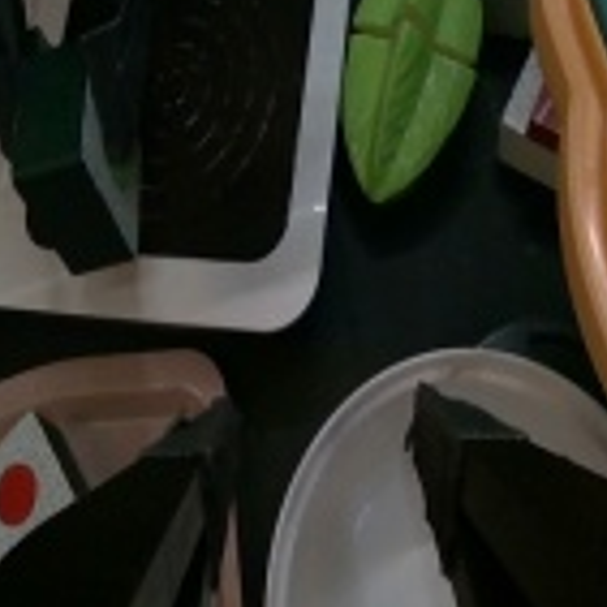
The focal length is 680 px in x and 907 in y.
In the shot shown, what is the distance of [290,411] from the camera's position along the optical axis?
0.950 ft

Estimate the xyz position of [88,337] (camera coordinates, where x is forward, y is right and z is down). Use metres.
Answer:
(0.319, -0.103, 0.012)

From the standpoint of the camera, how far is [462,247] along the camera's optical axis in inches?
11.66

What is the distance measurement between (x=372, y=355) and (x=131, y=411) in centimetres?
11.0

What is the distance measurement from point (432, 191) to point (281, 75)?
0.08 metres

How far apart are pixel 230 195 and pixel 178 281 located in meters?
0.04

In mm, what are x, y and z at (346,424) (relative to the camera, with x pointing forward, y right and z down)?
(250, 16, 33)

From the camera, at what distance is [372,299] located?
296 mm

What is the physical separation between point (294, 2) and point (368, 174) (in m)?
0.07

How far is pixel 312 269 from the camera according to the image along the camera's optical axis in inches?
10.67

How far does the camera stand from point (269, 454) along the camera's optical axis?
11.27 inches

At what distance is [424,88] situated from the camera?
286 mm

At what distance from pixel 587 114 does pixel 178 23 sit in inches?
8.52

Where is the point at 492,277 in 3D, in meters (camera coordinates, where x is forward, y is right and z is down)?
(0.290, 0.080, -0.008)

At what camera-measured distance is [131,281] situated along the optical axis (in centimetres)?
28.3

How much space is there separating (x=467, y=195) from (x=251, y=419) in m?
0.12

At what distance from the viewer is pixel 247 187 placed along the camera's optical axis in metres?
0.29

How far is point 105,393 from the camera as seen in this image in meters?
0.30
